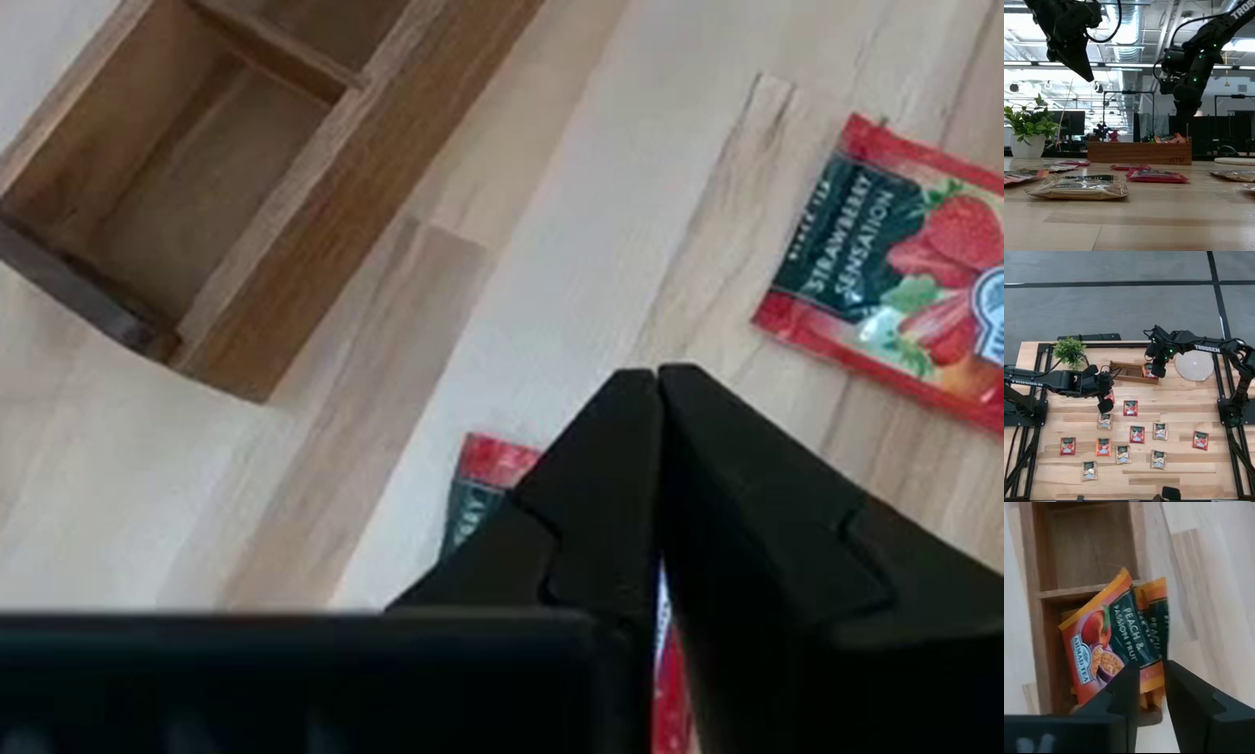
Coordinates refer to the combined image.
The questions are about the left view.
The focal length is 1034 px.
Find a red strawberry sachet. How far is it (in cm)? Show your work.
Position in the image: (936, 278)
Opposite edges: (894, 387), (987, 169)
Span in the image = sqrt((987 - 894)^2 + (387 - 169)^2) = 237 px
True span ≈ 6.4 cm
Depth = focal length * true span / span in the image = 1034 * 6.4 / 237 = 27.9 cm
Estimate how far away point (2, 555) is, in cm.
28.2
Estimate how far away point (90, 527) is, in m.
0.281
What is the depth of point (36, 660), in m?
0.035
